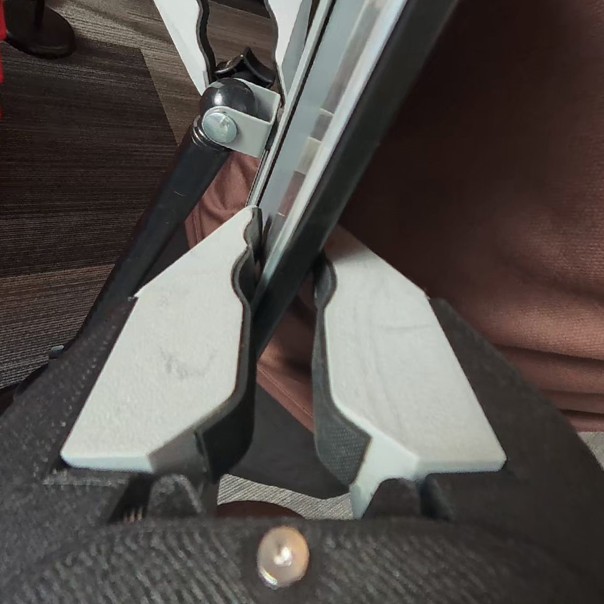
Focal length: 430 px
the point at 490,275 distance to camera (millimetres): 230
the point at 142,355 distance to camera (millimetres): 81
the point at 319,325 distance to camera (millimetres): 94
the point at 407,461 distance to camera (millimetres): 67
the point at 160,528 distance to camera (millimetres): 55
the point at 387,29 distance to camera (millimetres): 65
